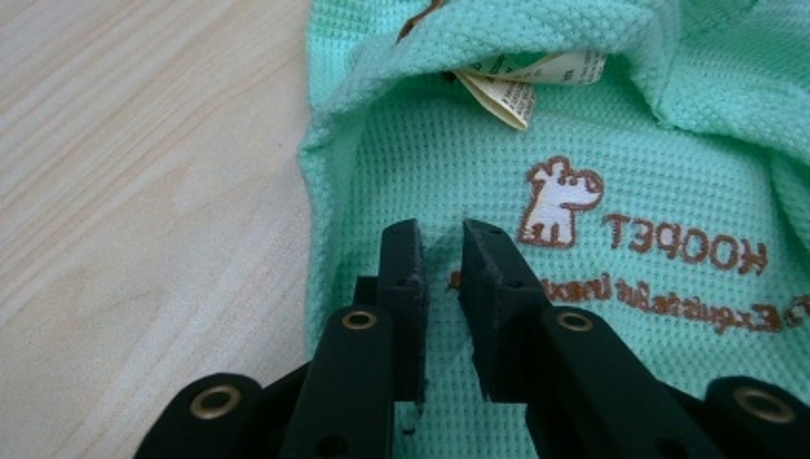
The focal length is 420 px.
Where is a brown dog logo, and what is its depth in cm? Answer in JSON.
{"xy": [566, 188], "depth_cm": 10.3}
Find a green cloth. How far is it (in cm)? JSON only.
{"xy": [677, 140], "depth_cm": 11.0}
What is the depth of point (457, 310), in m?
0.095
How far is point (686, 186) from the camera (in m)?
0.103
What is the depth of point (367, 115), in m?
0.110
